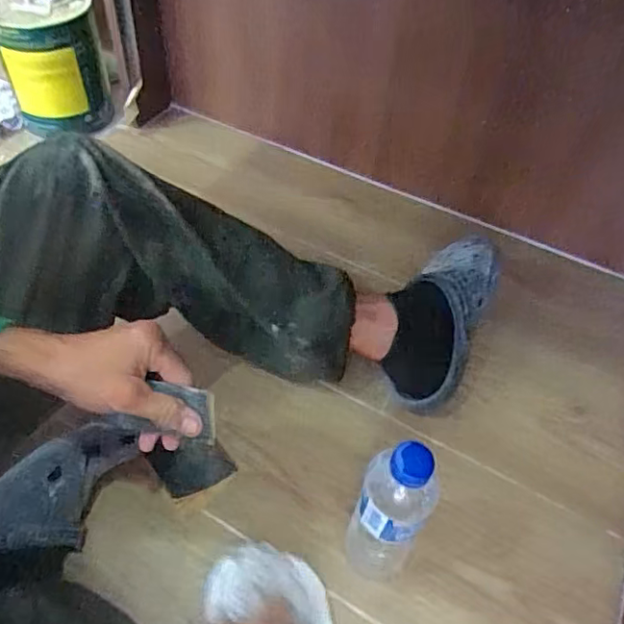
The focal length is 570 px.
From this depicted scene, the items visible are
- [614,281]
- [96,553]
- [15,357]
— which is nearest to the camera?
[15,357]

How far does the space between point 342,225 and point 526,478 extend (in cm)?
44.0

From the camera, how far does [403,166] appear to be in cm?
111.6

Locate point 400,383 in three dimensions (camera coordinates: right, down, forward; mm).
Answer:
(103, 83, 679)

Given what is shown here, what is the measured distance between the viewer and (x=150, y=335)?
16.58 inches

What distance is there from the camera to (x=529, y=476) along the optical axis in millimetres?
644

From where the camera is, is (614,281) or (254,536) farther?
(614,281)

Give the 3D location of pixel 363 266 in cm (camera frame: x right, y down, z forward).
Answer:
(7.4, -6.5, 82.7)

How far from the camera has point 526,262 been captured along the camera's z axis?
33.09 inches

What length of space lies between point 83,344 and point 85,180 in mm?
184

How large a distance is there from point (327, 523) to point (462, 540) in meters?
0.138

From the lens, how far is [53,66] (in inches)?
33.27

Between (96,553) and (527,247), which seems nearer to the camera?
(96,553)

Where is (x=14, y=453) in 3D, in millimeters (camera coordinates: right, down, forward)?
(-269, 128, 519)

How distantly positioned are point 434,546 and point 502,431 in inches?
6.40

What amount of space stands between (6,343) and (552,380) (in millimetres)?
608

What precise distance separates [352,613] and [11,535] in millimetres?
318

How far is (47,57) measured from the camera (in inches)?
32.79

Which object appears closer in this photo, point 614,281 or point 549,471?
point 549,471

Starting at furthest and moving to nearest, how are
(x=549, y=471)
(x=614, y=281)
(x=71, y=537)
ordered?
(x=614, y=281) > (x=549, y=471) > (x=71, y=537)

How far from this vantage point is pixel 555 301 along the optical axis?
80.7cm

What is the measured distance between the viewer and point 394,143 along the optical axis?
3.513ft

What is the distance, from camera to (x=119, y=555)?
1.884 feet
